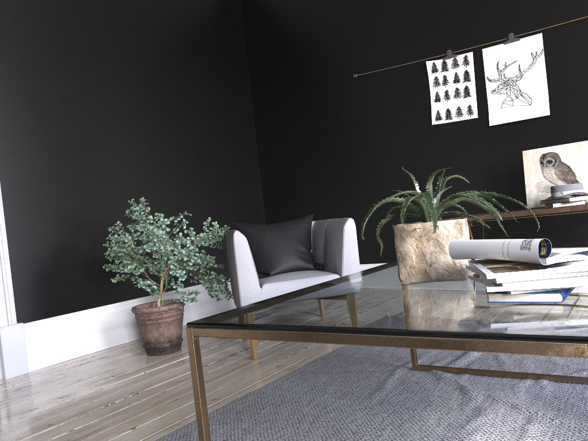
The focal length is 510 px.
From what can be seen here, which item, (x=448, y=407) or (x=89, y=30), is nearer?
(x=448, y=407)

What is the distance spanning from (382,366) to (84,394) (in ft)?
5.31

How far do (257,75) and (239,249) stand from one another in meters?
3.12

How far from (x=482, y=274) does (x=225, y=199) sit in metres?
4.22

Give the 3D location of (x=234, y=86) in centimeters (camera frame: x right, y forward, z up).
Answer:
(-64, 548, 155)

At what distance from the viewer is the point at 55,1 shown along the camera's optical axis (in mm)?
3876

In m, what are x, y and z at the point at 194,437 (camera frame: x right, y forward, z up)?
(-0.39, 2.01, -0.82)

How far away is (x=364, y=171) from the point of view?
4951 mm

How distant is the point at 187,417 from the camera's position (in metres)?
2.26

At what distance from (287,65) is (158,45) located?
137cm

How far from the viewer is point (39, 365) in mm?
3510

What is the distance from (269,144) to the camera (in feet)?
18.4

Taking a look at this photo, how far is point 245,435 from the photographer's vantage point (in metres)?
1.97

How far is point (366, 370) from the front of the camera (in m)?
2.64

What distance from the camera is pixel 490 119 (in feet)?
13.9

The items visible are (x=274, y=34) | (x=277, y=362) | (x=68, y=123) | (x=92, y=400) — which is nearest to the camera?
(x=92, y=400)

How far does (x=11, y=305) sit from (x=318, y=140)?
3.15 metres

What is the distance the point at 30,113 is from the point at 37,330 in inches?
60.5

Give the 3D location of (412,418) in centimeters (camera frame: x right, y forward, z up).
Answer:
(46, 196, -72)

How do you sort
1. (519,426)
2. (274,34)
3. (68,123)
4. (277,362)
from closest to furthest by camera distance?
(519,426), (277,362), (68,123), (274,34)

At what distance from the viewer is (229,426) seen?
208 cm

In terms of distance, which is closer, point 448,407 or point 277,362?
point 448,407

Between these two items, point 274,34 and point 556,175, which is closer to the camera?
point 556,175
